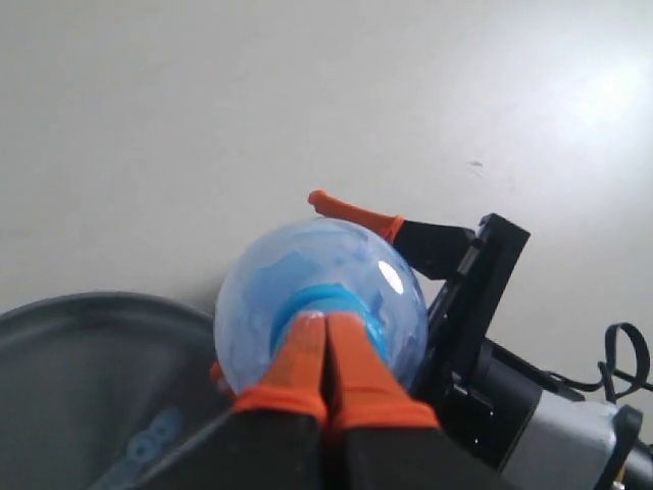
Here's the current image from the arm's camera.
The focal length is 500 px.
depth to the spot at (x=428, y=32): 43.6 cm
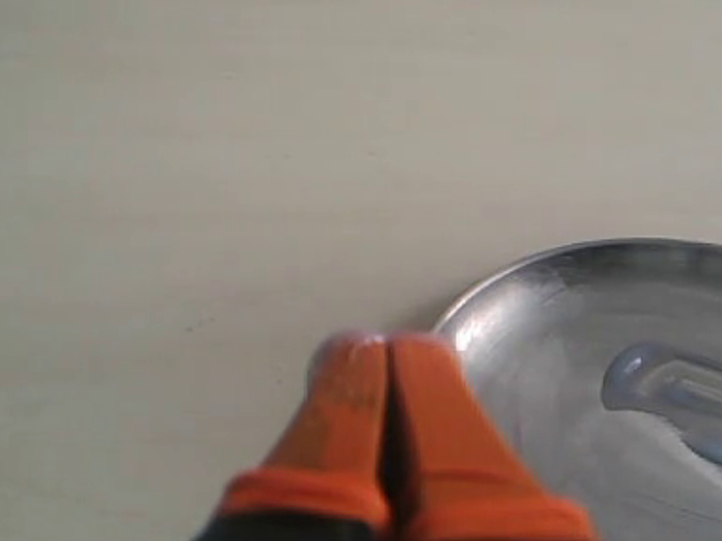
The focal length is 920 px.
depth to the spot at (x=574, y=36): 61.5 cm
